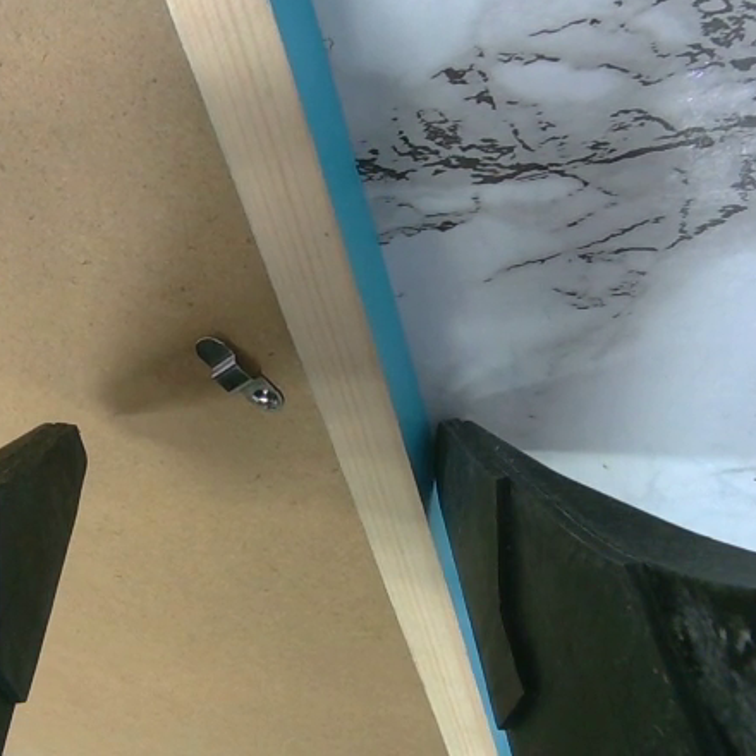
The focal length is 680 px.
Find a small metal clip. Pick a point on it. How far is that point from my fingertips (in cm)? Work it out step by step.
Where the fingertips would meet: pixel (257, 436), depth ≈ 14.9 cm
Small metal clip: pixel (229, 373), depth ≈ 14.6 cm
Ahead = object depth − fingertip depth = 14.6 − 14.9 = -0.3 cm
Right of the fingertips ≈ -0.6 cm
Down from the fingertips ≈ -1.4 cm
Total distance = √(ahead² + right² + down²) = √((-0.3)² + (-0.6)² + (-1.4)²) = 1.6 cm
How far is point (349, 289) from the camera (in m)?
0.119
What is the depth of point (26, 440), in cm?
12.8
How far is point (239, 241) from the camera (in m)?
0.131
